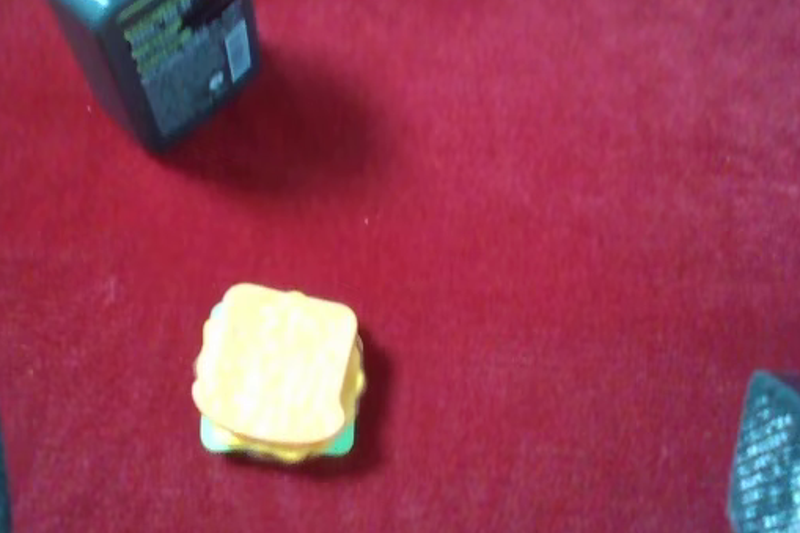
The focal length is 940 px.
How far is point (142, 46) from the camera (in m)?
0.314
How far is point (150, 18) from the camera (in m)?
0.306
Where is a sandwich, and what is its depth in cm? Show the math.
Position in the image: (280, 379)
Opposite edges: (197, 362), (363, 387)
Apparent size = √((363 - 197)² + (387 - 362)²) = 168 px
Actual size ≈ 5.8 cm
Distance = focal length · actual size / apparent size = 940 · 5.8 / 168 = 32.5 cm
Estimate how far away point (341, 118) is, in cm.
38.8
